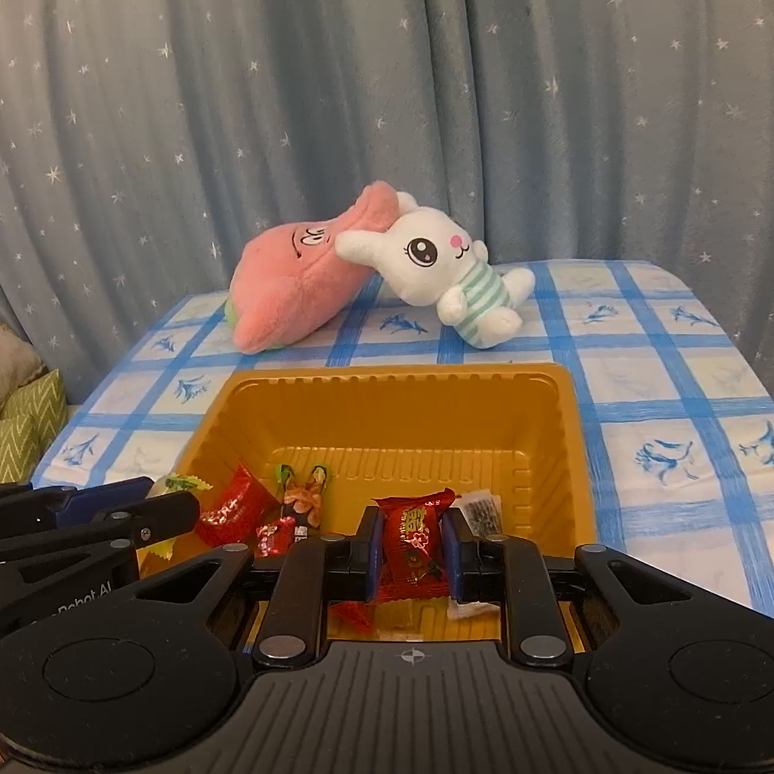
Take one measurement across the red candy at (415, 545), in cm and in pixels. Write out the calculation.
Physical span ≈ 3.4 cm
Edge pixels: (415, 497), (415, 600)
Span in the image = 600 - 497 = 103 px
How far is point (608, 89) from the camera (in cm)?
47.1
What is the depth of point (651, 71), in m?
0.427
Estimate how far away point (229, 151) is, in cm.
56.5
